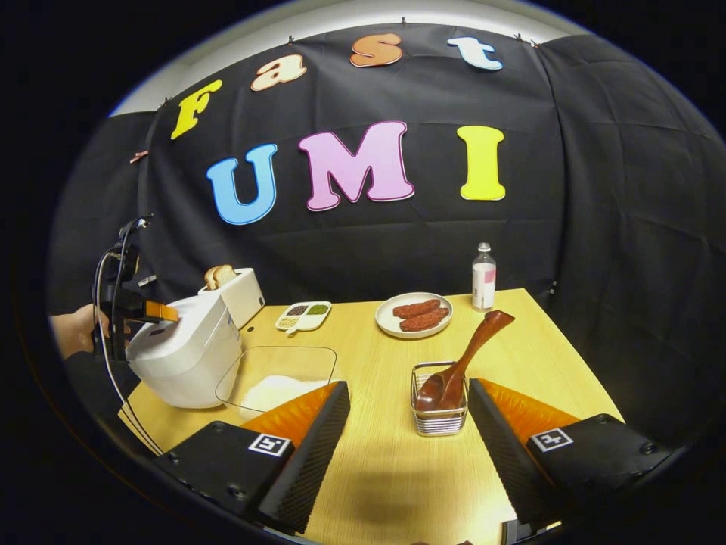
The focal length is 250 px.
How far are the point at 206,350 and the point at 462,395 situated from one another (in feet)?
1.478

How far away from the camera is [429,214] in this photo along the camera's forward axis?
747mm

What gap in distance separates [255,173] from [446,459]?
1017mm

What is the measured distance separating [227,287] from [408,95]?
916 mm

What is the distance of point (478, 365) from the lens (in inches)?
15.37

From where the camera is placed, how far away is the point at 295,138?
70.5cm

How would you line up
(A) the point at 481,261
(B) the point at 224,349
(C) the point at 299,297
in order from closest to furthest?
(B) the point at 224,349 < (A) the point at 481,261 < (C) the point at 299,297

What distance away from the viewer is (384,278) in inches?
33.48

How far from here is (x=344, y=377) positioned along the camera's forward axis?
1.479 feet

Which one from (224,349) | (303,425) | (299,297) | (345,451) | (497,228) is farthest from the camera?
(299,297)

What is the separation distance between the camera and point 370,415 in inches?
13.29

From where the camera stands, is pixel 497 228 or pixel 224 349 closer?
pixel 224 349

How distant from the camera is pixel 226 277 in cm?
71.8

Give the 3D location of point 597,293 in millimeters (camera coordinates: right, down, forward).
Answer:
(787, 76, 537)

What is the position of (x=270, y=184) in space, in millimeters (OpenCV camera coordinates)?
(-344, -353, 778)

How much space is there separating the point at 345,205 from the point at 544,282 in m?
0.833

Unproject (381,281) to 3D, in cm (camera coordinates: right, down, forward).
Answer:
(6.5, 3.8, 85.7)

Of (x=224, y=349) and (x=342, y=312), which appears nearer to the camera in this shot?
(x=224, y=349)

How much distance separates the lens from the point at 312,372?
1.588 ft

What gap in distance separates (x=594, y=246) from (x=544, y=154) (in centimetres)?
41.7

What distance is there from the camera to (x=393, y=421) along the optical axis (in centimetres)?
31.5

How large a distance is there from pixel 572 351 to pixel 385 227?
66.9 cm

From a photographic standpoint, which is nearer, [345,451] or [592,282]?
[345,451]
